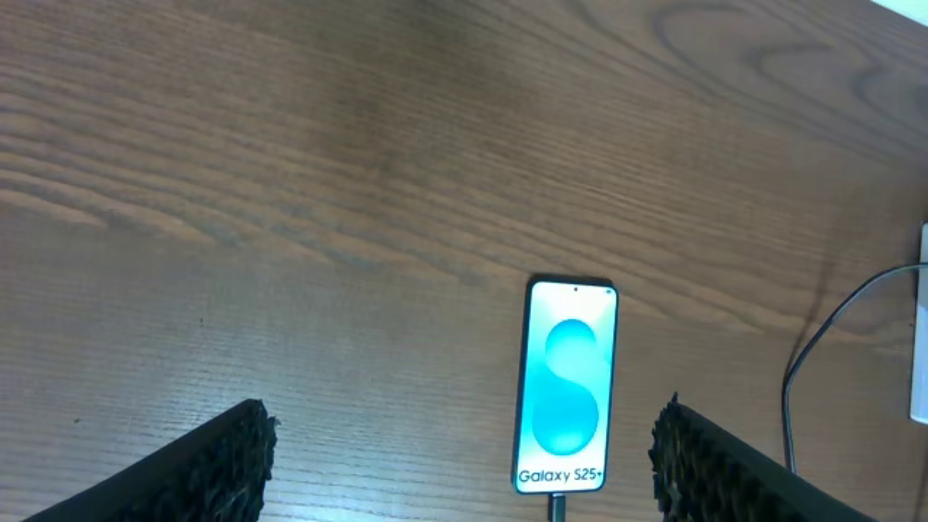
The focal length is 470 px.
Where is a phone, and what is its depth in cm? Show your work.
Position in the image: (572, 303)
Opposite edges: (557, 492), (574, 277)
Size in the image = √((574 - 557)² + (492 - 277)²) = 216 px
Real size ≈ 15.9 cm
Depth = focal length · real size / size in the image = 470 · 15.9 / 216 = 34.6 cm
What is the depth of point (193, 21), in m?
0.291
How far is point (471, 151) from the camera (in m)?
0.343
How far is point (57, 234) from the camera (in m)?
0.267
